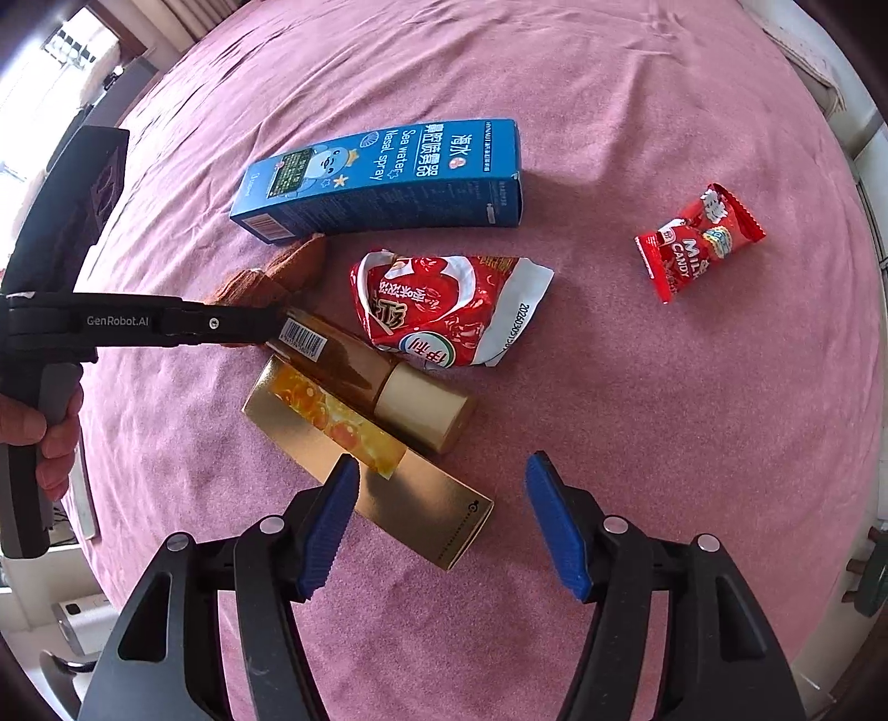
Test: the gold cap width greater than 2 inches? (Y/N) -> N
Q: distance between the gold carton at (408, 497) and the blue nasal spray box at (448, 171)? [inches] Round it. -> 6
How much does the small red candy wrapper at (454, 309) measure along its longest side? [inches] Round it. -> 3
